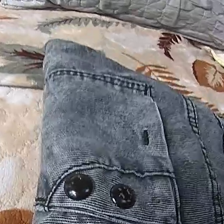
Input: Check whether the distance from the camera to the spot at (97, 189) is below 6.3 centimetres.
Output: nope
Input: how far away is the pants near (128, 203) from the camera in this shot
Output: roughly 12.2 centimetres
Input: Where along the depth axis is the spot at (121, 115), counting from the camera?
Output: roughly 17.1 centimetres
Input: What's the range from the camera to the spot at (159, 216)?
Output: roughly 12.3 centimetres
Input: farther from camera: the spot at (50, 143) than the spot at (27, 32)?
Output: nope
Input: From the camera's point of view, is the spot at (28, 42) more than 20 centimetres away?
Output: yep
